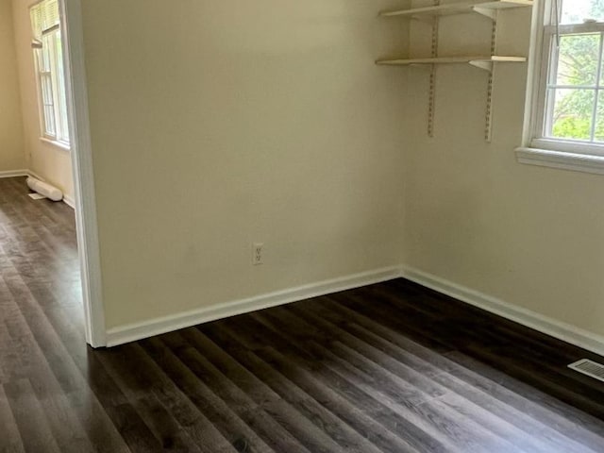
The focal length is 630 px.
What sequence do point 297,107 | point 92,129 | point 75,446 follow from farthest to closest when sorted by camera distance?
1. point 297,107
2. point 92,129
3. point 75,446

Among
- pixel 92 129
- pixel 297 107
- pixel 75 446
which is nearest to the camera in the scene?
pixel 75 446

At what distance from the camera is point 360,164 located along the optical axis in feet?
12.7

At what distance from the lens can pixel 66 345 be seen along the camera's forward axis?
3162 mm

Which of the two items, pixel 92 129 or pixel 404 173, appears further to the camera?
pixel 404 173

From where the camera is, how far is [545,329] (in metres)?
3.32

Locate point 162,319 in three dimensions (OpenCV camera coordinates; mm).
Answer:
(-734, 490, 3318)

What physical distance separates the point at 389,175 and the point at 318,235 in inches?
24.9

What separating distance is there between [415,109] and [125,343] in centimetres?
221

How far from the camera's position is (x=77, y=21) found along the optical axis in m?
2.80

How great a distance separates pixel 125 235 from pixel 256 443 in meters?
1.31

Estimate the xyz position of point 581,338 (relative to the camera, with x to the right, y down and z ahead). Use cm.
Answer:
(140, 56, 316)

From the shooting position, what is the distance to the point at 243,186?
11.3 feet

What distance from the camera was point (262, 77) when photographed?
11.1ft

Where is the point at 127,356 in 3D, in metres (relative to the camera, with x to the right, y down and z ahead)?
(-0.84, 0.63, 3.05)

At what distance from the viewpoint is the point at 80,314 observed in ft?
11.7

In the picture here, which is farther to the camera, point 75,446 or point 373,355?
point 373,355

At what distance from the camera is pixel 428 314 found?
11.8ft

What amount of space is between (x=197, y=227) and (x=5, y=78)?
19.6 ft

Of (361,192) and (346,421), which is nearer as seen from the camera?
(346,421)

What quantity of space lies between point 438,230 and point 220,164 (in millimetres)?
1447

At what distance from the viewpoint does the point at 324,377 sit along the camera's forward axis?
2.86 metres

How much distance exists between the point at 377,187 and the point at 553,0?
145 centimetres
